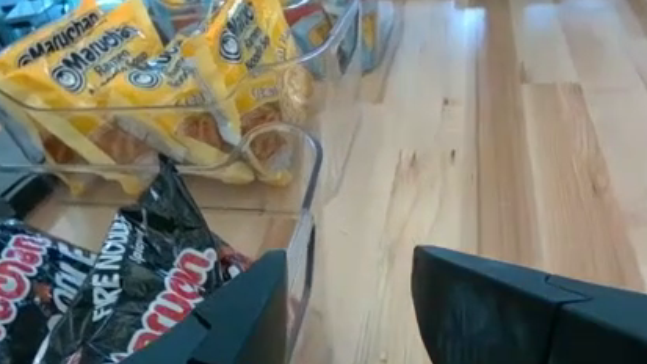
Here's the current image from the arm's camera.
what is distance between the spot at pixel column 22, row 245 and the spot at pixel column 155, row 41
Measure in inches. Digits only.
10.7
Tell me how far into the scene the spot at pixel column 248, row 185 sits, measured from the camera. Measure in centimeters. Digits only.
36.9
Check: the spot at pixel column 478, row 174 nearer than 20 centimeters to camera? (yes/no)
no
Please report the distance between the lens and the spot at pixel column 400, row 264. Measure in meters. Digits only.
0.285
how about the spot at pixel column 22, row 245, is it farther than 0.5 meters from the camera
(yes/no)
no
